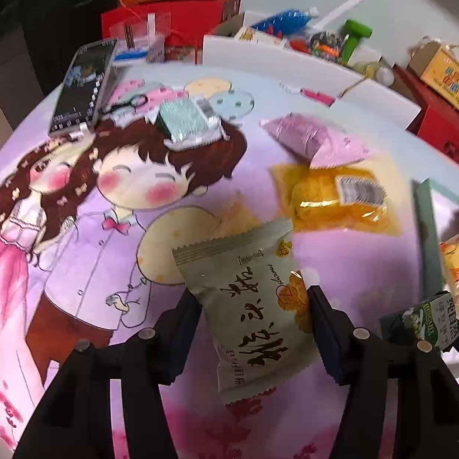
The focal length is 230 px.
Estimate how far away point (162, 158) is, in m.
0.189
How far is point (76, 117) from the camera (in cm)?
18.5
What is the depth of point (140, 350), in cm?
6.5
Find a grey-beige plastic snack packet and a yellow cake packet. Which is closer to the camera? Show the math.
Grey-beige plastic snack packet: at (247, 282), depth ≈ 10.3 cm
Yellow cake packet: at (342, 197), depth ≈ 15.5 cm
Compare the depths: 10.3 < 15.5
Closer: grey-beige plastic snack packet
